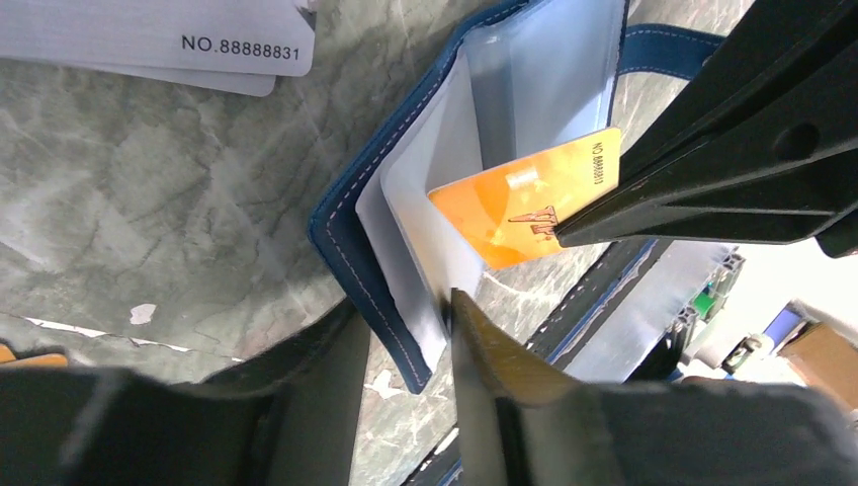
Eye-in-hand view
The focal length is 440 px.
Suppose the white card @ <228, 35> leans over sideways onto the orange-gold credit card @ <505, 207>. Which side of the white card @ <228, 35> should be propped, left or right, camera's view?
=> right
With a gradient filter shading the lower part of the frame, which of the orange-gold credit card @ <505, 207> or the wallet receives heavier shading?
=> the orange-gold credit card
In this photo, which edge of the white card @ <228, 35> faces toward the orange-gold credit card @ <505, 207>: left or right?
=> right
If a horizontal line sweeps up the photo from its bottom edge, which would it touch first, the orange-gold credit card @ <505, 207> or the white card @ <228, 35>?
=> the orange-gold credit card
